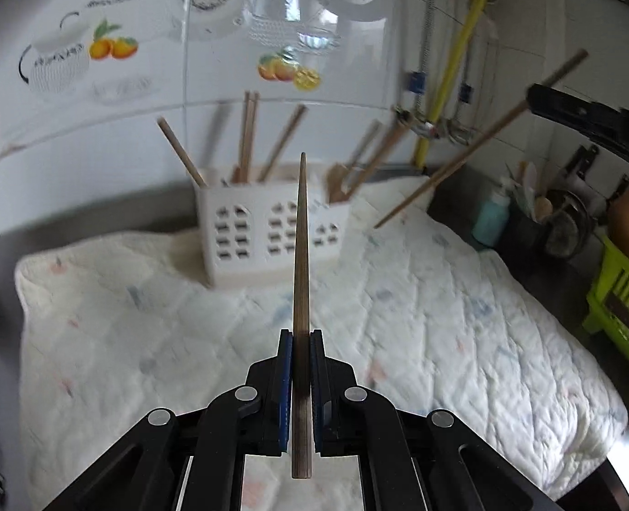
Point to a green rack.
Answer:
[620,291]

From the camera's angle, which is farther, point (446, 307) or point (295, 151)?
point (295, 151)

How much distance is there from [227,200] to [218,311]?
5.17 inches

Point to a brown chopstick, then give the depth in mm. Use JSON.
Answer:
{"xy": [301, 255], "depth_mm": 165}

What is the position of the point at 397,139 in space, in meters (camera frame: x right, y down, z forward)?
(0.087, -0.122, 0.271)

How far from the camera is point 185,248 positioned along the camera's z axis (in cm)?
35.7

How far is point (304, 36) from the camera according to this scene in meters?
0.311

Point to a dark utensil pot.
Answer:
[561,227]

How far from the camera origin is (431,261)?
1.501 ft

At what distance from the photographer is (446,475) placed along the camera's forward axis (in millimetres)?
45

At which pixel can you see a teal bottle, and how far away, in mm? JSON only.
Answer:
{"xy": [490, 218], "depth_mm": 530}

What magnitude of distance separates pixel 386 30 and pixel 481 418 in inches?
22.42

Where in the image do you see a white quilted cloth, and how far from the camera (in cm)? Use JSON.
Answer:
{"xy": [460, 319], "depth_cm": 35.1}

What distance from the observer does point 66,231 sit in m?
0.269

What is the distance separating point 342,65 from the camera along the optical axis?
366 millimetres

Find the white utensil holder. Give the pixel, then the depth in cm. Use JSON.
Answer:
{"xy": [273, 236], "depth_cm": 33.4}

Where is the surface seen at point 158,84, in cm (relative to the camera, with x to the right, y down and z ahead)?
(-18.9, -21.5, 26.1)

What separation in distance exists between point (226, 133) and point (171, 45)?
0.152 metres

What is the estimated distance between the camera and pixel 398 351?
300 mm

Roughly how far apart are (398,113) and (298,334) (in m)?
0.484

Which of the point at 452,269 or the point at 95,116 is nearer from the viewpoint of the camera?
the point at 95,116

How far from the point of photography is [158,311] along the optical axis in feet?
0.991

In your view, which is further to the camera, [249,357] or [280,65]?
[280,65]
